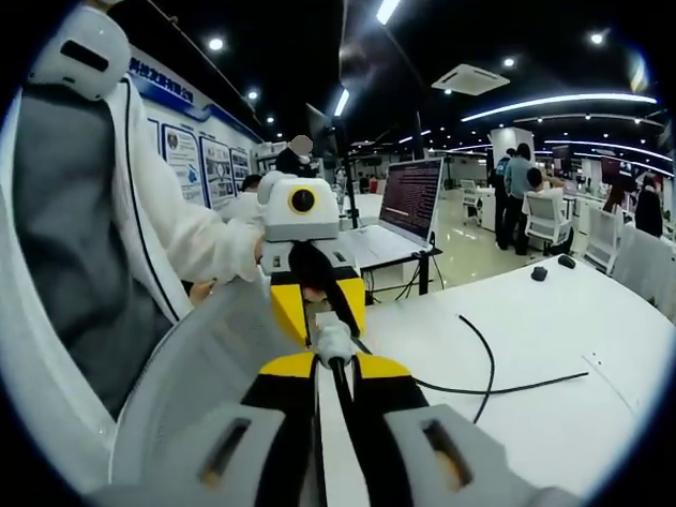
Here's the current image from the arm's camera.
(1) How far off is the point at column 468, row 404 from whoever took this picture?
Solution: 27.1 cm
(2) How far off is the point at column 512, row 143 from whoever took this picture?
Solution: 396.1 cm
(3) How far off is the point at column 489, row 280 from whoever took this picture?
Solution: 64.5 cm
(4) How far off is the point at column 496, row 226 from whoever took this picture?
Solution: 294.6 cm
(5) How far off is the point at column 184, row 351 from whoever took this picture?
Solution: 20.2 cm
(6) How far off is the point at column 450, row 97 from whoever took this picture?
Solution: 337.2 cm
